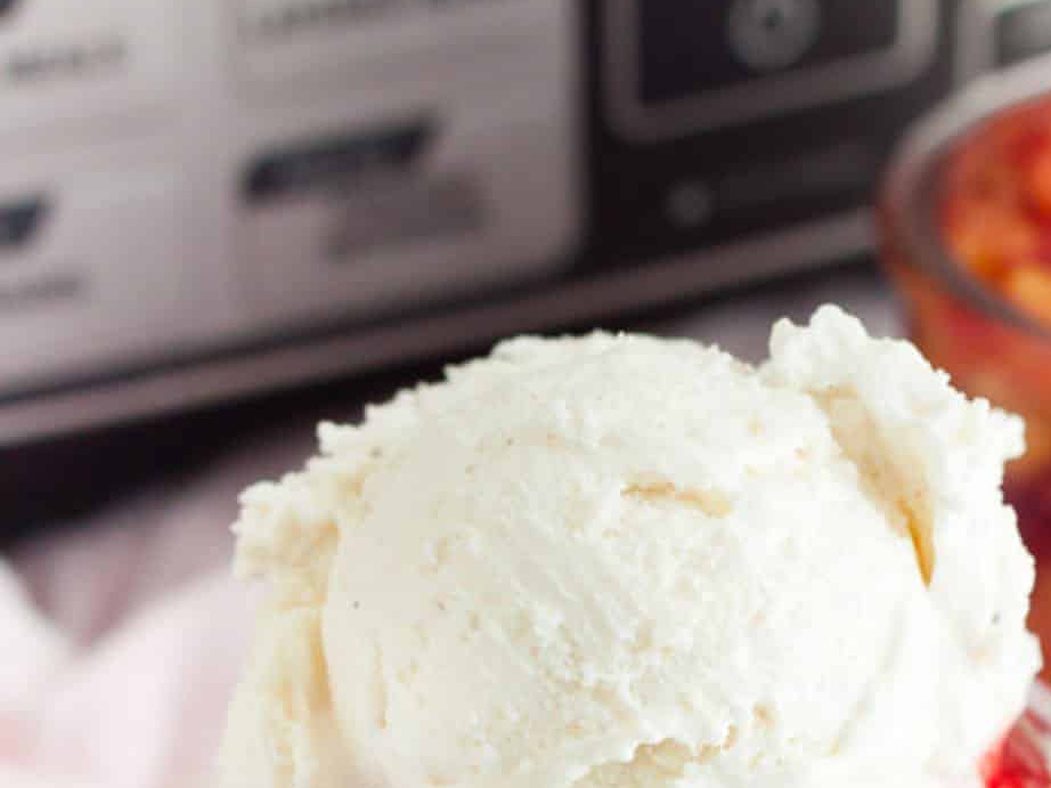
how far is the scoop of vanilla ice cream at 636,639 from the spot at 200,141 in real life
I need it in centimetres.
20.8
Does the scoop of vanilla ice cream at 636,639 sit beyond the 70 cm mark from the camera?
no
depth from camera for the spot at 21,684
I need it in centimetres.
43.7
how far the spot at 568,15 from the spot at 844,363
I need it in centimetres.
19.8
hey which is further back, the spot at 568,15 or the spot at 844,363
spot at 568,15
What's the camera's distance to the spot at 200,141? I need it in centimetres.
48.7
